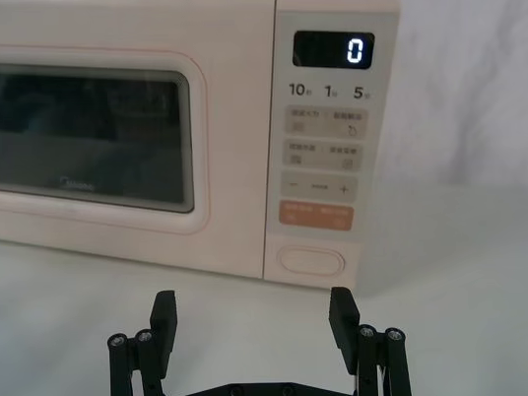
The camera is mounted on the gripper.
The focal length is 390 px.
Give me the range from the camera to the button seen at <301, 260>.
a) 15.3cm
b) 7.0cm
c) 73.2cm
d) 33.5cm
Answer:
d
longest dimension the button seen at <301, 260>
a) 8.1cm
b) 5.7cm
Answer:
b
